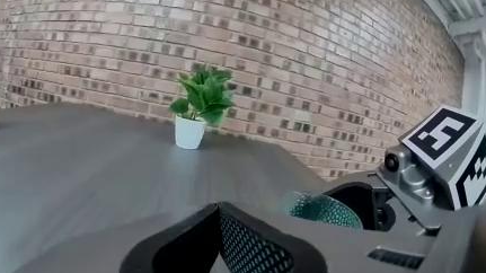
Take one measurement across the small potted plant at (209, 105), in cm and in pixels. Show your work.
True size ≈ 19.6 cm
Endpoints: (172, 110), (233, 103)
Apparent size = √((233 - 172)² + (110 - 103)²) = 61 px
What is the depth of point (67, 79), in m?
0.735
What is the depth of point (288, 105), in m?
0.854
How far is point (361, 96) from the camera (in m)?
0.887
